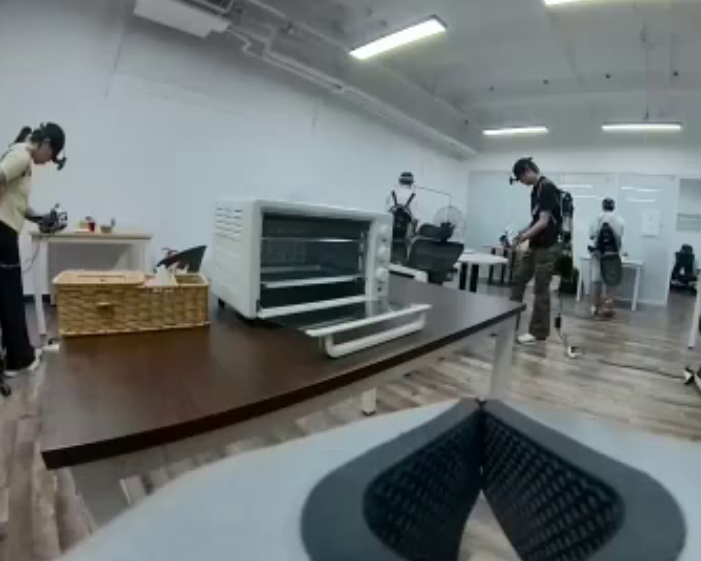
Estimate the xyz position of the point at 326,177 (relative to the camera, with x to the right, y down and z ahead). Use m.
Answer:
(-0.395, -1.471, 4.634)

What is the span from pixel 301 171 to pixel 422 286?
3.605 meters

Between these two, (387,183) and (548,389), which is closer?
(548,389)

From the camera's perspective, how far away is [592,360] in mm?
2016

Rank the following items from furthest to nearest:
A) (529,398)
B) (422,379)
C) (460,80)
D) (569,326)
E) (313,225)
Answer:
1. (460,80)
2. (569,326)
3. (422,379)
4. (529,398)
5. (313,225)

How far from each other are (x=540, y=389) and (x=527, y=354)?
61.5 centimetres

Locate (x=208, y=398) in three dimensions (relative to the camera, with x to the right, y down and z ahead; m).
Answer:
(-0.196, 0.155, 0.438)

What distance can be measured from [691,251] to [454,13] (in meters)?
5.769

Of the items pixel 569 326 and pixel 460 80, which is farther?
pixel 460 80

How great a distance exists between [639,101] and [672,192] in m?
1.712

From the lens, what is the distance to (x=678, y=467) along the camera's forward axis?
4.2 centimetres

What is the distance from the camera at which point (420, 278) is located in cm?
214.3

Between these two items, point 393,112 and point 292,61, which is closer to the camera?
point 292,61

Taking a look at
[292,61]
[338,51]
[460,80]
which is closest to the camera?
[292,61]

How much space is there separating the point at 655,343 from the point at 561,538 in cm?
359.7

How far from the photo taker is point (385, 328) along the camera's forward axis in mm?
682

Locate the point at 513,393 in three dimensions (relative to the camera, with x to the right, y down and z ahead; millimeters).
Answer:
(942, 729, 1723)

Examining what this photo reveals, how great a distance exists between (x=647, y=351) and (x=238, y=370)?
125.14 inches

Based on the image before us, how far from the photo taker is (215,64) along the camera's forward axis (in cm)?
338.0

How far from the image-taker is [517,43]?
311.5cm

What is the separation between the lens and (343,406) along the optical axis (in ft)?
5.711

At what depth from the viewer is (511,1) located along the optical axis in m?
2.413

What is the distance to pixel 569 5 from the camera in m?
2.139
